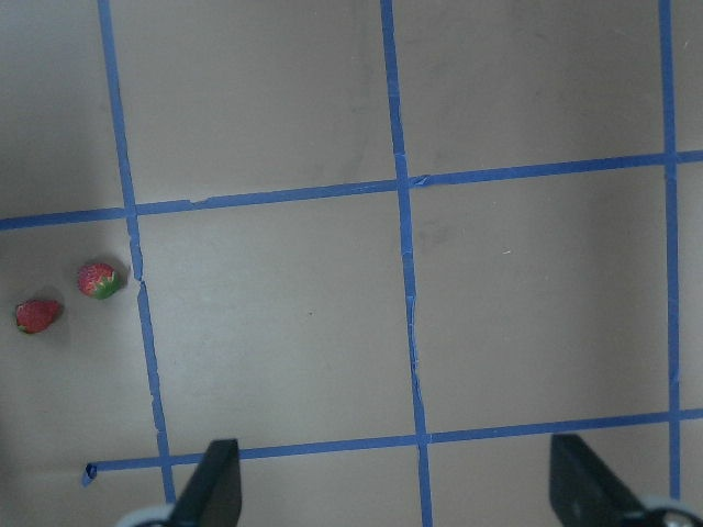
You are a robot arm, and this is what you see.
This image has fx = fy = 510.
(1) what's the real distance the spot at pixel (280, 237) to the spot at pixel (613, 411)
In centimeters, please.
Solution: 35.2 cm.
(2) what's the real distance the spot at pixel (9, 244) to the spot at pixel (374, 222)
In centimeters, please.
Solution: 33.0 cm.
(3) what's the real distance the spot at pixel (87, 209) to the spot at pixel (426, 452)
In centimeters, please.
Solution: 38.5 cm.
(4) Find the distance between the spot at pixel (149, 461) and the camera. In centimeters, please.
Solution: 49.0 cm.
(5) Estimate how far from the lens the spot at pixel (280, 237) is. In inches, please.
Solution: 18.0 in.
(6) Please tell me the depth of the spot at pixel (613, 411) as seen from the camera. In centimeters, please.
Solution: 48.2 cm.
